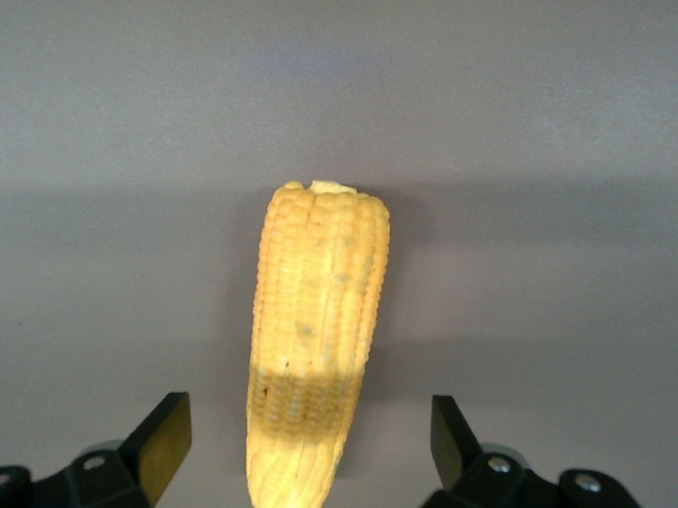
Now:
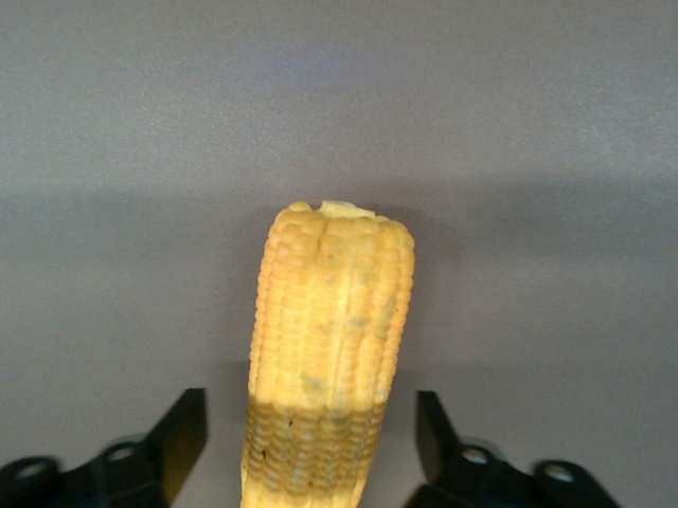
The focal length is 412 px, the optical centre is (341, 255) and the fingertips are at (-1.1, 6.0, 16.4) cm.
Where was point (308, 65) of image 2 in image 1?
[300, 64]
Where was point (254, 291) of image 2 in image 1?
[256, 257]
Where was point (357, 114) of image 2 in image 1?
[342, 107]
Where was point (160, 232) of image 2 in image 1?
[174, 210]
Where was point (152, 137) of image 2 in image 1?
[166, 127]
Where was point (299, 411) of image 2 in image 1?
[294, 353]
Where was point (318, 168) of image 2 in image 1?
[309, 153]
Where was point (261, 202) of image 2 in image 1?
[261, 183]
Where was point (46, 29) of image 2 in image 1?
[74, 34]
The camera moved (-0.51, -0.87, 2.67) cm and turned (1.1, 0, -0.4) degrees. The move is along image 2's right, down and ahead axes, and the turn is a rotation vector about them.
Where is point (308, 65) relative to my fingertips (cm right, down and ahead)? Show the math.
Same point in image 1: (300, 64)
Lens distortion: small
Without the rotation = (300, 64) rotated by (-1.1, 0, 0.4) degrees = (302, 73)
Shift in y = 73 - 65 = 8 px, too small to triangulate
Depth ≈ 15.0 cm
Right of the camera = (x - centre x) · depth / focal length = (308 - 341) · 15.0 / 412 = -1.2 cm
Down from the camera = (y - centre y) · depth / focal length = (65 - 255) · 15.0 / 412 = -6.9 cm
From the fingertips = (right, down, depth) - fingertips = (-1.2, -6.9, 15.0) - (-1.1, 6.0, 16.4) = (-0.1, -12.9, -1.4) cm
If I closed now, would that point be between the fingertips? no
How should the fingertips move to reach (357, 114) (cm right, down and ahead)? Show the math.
Same point in image 1: (342, 107)
Lens distortion: small
Without the rotation = (342, 107) rotated by (-1.1, 0, 0.4) degrees = (343, 116)
Shift in x = 343 - 357 = -14 px
Pixels from centre = 343 - 341 = 2 px
Depth = (focal length · move right - pixels from centre · move ahead) / shift = (412 · (-0.51) - 2 · 2.67) / (-14) = (-210.12 - 5.34) / (-14) = -215.46 / (-14) = 15.4 cm
Right of the camera = (x - centre x) · depth / focal length = (357 - 341) · 15.4 / 412 = 0.6 cm
Down from the camera = (y - centre y) · depth / focal length = (114 - 255) · 15.4 / 412 = -5.3 cm
From the fingertips = (right, down, depth) - fingertips = (0.6, -5.3, 15.4) - (-1.1, 6.0, 16.4) = (1.7, -11.3, -1.0) cm
If I closed now, would that point be between the fingertips? no
